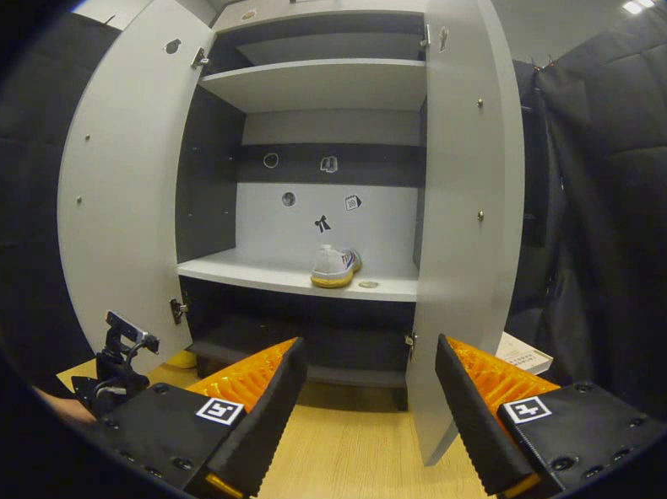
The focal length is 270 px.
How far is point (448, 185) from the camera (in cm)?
28.5
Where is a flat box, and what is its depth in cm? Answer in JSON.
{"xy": [524, 356], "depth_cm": 55.1}
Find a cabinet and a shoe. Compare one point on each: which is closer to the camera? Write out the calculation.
Cabinet: pixel (327, 170), depth ~ 67.4 cm
Shoe: pixel (334, 266), depth ~ 42.6 cm
Depths: 42.6 < 67.4
Answer: shoe
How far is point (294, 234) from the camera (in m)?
0.692
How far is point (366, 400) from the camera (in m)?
0.473
